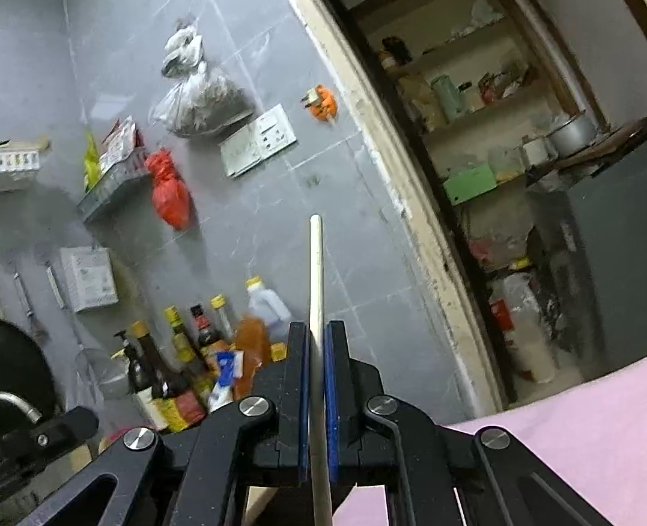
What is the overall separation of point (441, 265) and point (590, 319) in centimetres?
76.8

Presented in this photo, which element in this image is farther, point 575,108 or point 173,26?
point 575,108

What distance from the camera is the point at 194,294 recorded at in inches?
34.78

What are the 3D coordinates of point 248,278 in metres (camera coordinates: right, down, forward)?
(-0.166, 0.034, 0.808)

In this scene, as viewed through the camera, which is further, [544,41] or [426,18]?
[426,18]

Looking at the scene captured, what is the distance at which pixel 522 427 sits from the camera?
0.330m

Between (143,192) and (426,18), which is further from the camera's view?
(426,18)

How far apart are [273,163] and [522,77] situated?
5.249 feet

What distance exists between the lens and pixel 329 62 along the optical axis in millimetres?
638

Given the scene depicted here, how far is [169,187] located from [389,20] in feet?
5.653

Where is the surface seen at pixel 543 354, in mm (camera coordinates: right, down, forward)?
(984, 423, 1405)

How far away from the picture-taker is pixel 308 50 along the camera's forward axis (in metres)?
0.644

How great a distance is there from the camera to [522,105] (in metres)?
1.626

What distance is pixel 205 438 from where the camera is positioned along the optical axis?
0.215ft

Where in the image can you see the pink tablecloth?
(638, 411)

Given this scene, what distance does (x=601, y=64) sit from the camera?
3.234 ft

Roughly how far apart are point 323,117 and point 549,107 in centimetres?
159.8

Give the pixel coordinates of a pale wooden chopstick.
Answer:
[316, 267]

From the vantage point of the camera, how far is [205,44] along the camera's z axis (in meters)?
0.718
